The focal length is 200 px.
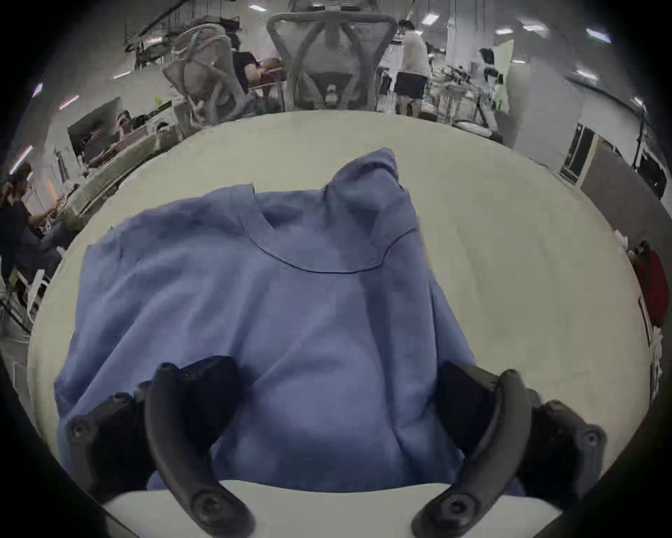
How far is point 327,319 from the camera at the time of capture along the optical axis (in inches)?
3.94

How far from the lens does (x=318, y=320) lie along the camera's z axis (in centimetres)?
10.0

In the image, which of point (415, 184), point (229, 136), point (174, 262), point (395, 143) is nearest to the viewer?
point (174, 262)

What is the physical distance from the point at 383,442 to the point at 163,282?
166mm

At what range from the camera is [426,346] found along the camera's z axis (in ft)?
0.28

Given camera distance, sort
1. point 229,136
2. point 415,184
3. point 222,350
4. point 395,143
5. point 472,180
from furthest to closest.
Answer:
point 229,136 → point 395,143 → point 472,180 → point 415,184 → point 222,350

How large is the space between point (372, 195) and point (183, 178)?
1.126ft

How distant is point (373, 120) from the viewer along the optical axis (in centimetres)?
44.3

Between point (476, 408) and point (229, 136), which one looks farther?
point (229, 136)

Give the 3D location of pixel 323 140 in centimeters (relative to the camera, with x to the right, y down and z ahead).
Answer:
(-2.2, -22.3, 30.0)

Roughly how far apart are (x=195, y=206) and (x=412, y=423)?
0.20m

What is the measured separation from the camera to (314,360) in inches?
3.48

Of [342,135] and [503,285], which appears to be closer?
[503,285]

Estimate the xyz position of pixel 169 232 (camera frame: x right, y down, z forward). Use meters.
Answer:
(-0.134, -0.030, 0.122)

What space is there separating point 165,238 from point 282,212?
0.332ft

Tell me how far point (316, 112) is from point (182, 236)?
2.175ft

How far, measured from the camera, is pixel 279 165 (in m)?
0.24

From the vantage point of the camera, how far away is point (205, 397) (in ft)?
0.19

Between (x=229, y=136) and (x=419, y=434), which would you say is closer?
(x=419, y=434)

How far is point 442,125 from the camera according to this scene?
1.706 feet

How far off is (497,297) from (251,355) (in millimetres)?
162

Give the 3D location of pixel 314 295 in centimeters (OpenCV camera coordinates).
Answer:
(-1.2, 1.4, 10.8)

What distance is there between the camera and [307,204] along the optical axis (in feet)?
0.45
